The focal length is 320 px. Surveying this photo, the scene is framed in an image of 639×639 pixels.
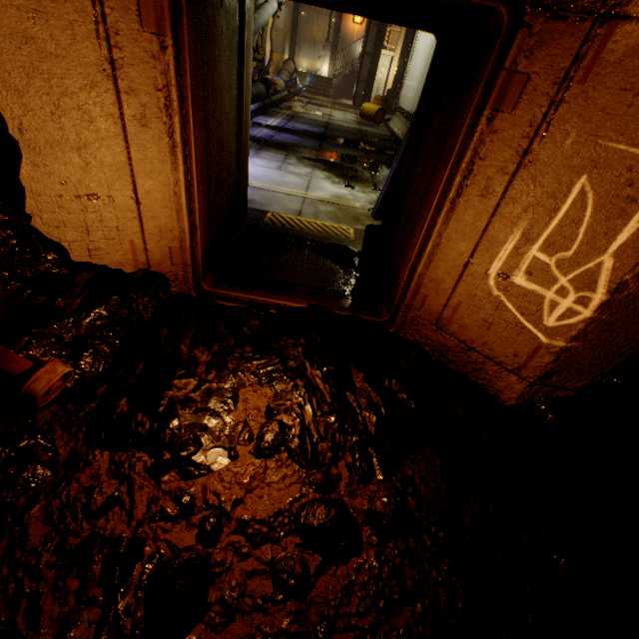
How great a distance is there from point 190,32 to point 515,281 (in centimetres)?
273

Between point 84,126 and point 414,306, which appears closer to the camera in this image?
point 84,126

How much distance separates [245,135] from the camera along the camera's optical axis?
3676 millimetres

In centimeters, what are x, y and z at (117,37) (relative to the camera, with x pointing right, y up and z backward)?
(-115, 160, -181)

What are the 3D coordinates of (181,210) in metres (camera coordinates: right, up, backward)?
(-1.10, 0.87, -2.54)

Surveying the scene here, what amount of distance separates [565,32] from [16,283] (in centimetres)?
352

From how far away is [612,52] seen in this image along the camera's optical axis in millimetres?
1630

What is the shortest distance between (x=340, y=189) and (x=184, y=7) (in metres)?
5.29

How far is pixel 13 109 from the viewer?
1.76m

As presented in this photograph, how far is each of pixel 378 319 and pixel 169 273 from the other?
6.63ft

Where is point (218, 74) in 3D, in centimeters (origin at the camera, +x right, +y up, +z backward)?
(-86, 208, -271)

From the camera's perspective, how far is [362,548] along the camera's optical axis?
5.26 feet

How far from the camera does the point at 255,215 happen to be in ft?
16.2

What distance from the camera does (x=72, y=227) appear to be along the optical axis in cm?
223

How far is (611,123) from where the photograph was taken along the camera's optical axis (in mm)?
1726

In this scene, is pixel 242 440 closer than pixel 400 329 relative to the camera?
Yes

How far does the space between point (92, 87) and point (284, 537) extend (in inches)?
107

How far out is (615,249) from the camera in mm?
1909

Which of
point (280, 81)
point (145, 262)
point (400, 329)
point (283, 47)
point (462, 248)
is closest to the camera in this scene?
point (462, 248)

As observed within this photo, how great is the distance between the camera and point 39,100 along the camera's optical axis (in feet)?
5.88

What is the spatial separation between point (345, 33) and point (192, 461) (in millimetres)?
34104

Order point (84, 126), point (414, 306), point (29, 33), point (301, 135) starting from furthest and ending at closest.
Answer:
point (301, 135) > point (414, 306) > point (84, 126) > point (29, 33)

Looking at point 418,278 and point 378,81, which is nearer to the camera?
point 418,278
